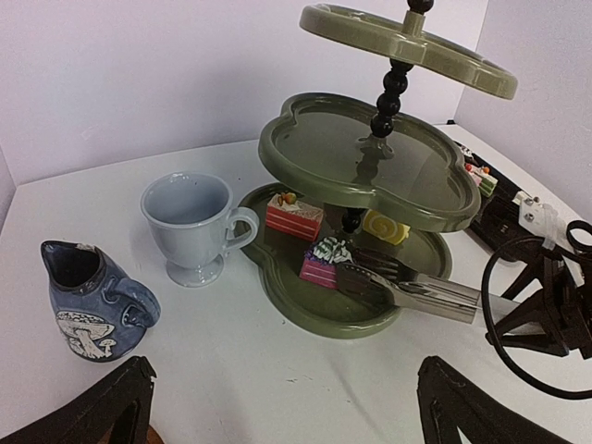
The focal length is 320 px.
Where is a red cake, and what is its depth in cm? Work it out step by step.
Pixel: (294, 217)
Opposite edges: (267, 206), (320, 224)
Apparent span = sqrt((320 - 267)^2 + (224 - 206)^2) = 56 px
Physical span: about 6.6 cm
Depth = focal length * physical span / apparent span = 320 * 6.6 / 56 = 37.7 cm
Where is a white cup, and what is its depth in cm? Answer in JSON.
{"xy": [190, 227], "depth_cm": 25.3}
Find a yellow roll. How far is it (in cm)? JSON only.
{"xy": [384, 227], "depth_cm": 39.0}
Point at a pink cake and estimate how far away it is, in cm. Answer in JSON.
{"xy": [319, 268], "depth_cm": 31.8}
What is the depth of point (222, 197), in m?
0.30
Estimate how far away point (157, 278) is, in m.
0.32
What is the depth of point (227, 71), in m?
0.50
